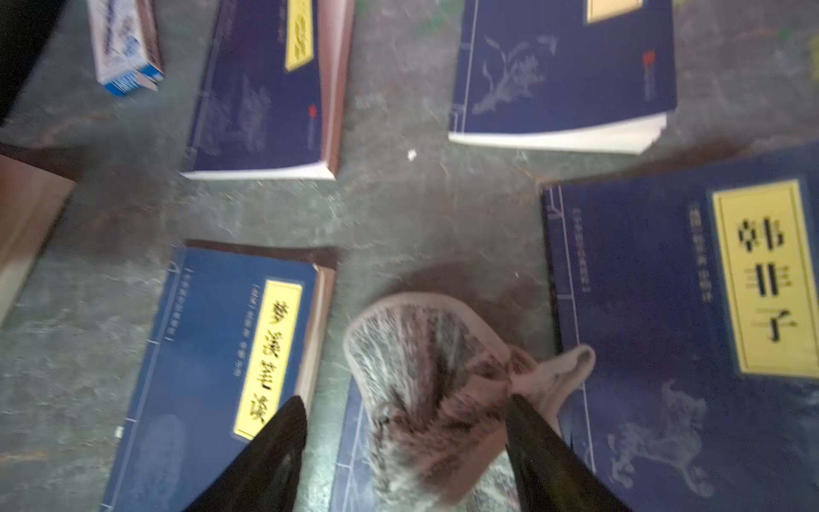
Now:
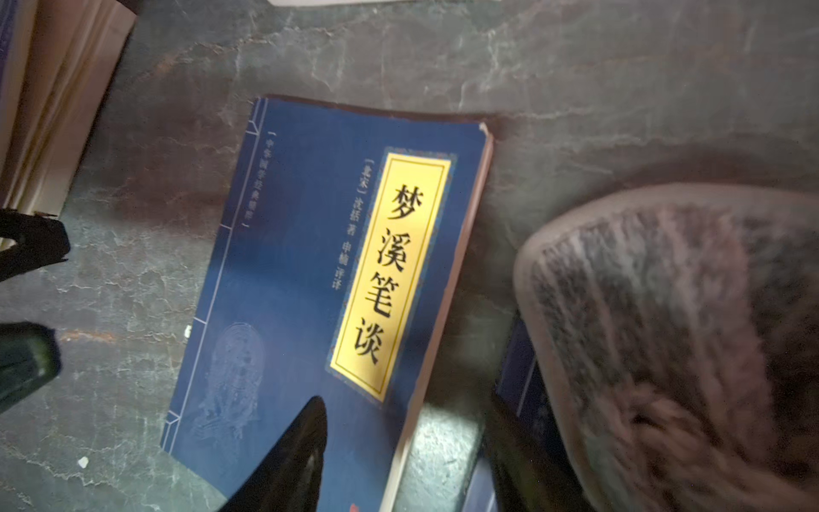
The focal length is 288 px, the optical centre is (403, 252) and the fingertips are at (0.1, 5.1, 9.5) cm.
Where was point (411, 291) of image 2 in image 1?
[283, 370]
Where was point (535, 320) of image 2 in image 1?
[359, 374]
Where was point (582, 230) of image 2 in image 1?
[366, 321]
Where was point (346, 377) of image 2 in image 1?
[245, 438]
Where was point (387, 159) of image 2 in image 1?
[266, 284]
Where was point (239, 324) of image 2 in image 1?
[164, 416]
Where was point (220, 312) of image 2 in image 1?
[149, 410]
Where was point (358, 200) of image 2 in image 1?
[250, 312]
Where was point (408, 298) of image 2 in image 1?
[282, 375]
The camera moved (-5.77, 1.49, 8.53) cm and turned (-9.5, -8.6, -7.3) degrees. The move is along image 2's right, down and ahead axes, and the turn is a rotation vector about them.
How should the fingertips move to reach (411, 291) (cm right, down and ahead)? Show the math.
Same point in image 1: (283, 370)
Lens distortion: small
With the camera's turn undone = (283, 370) rotated by (9.5, 8.6, 7.3) degrees = (326, 301)
Parallax in x = 326 - 411 = -85 px
Pixels from centre = 326 - 403 = -77 px
Depth = (focal length × move right - pixels from centre × move ahead) / parallax = (288 × (-5.77) - (-77) × 8.53) / (-85) = (-1661.76 - (-656.81)) / (-85) = -1004.95 / (-85) = 11.8 cm
Right of the camera = (x - centre x) × depth / focal length = (411 - 403) × 11.8 / 288 = 0.3 cm
Down from the camera = (y - centre y) × depth / focal length = (291 - 252) × 11.8 / 288 = 1.6 cm
From the fingertips = (right, down, depth) - fingertips = (0.3, 1.6, 11.8) - (0.1, 5.1, 9.5) = (0.2, -3.5, 2.3) cm
Would closing now pinch that exact spot? no
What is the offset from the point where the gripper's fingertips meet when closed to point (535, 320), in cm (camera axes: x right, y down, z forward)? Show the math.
Same point in image 1: (359, 374)
Lens distortion: small
With the camera's turn undone = (359, 374) rotated by (9.5, 8.6, 7.3) degrees = (392, 316)
Parallax in x = 392 - 535 = -143 px
Pixels from centre = 392 - 403 = -11 px
Depth = (focal length × move right - pixels from centre × move ahead) / parallax = (288 × (-5.77) - (-11) × 8.53) / (-143) = (-1661.76 - (-93.83)) / (-143) = -1567.93 / (-143) = 11.0 cm
Right of the camera ≈ 5.1 cm
Down from the camera ≈ 2.4 cm
From the fingertips = (right, down, depth) - fingertips = (5.1, 2.4, 11.0) - (0.1, 5.1, 9.5) = (5.0, -2.7, 1.5) cm
Would closing now pinch that exact spot? no
